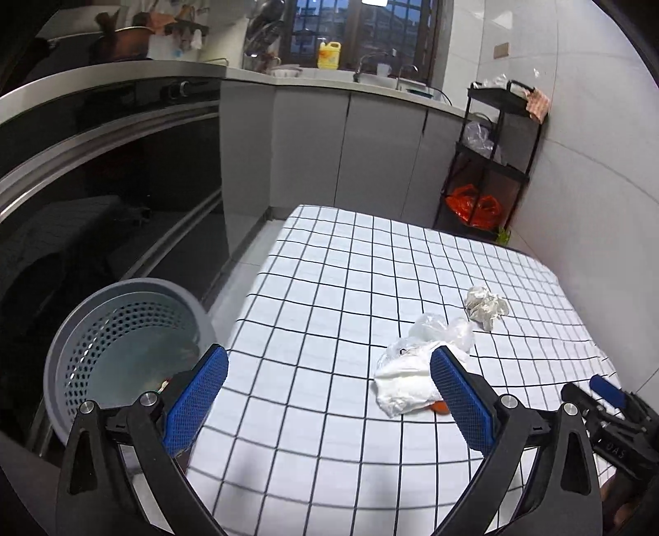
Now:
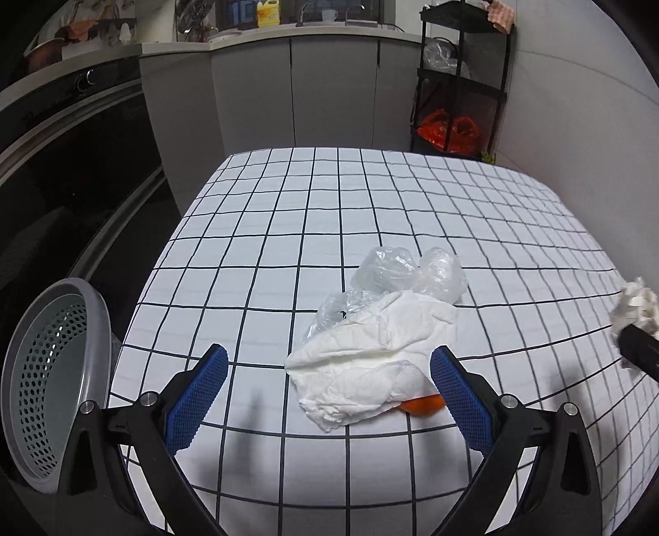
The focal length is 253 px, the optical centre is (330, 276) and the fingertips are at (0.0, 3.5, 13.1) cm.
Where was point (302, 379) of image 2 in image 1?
[382, 384]
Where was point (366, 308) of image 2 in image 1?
[420, 348]
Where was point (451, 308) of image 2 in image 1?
[465, 354]
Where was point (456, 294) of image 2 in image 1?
[468, 347]
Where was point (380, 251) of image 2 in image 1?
[429, 315]
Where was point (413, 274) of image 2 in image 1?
[446, 332]
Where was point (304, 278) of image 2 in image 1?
[375, 324]
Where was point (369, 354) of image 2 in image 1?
[422, 372]
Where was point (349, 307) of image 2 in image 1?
[408, 347]
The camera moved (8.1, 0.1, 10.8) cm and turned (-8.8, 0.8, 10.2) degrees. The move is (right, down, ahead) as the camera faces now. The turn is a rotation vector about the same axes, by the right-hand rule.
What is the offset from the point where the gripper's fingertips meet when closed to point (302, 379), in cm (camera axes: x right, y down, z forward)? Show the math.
Same point in image 1: (382, 384)
Lens distortion: too large to triangulate
Depth by eye ≈ 13.8 cm
Right of the camera ≈ -1.6 cm
Down from the camera ≈ 6.0 cm
Offset = (right, down, depth) - fingertips = (-1.6, 6.0, 13.8) - (0.0, 3.5, 13.1) = (-1.6, 2.5, 0.7) cm
Between the fingers? no
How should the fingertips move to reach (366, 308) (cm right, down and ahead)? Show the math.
Same point in image 1: (420, 348)
Lens distortion: too large to triangulate
Depth by eye ≈ 15.6 cm
Right of the camera = (x - centre x) * depth / focal length = (366 - 330) * 15.6 / 253 = 2.2 cm
Down from the camera = (y - centre y) * depth / focal length = (308 - 276) * 15.6 / 253 = 2.0 cm
Offset = (right, down, depth) - fingertips = (2.2, 2.0, 15.6) - (0.0, 3.5, 13.1) = (2.2, -1.5, 2.5) cm
Between the fingers? no
